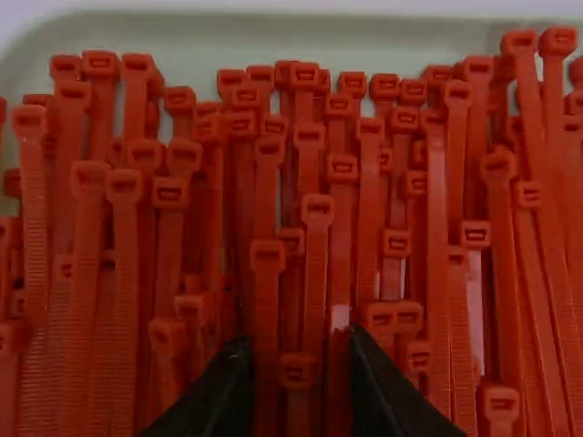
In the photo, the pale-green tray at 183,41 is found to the left of the gripper.
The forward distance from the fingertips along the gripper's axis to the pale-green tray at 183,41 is 6.2 centimetres.
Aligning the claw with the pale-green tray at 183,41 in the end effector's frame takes 3.9 centimetres left and 7.5 centimetres up.
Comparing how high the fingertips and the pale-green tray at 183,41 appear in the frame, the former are lower.
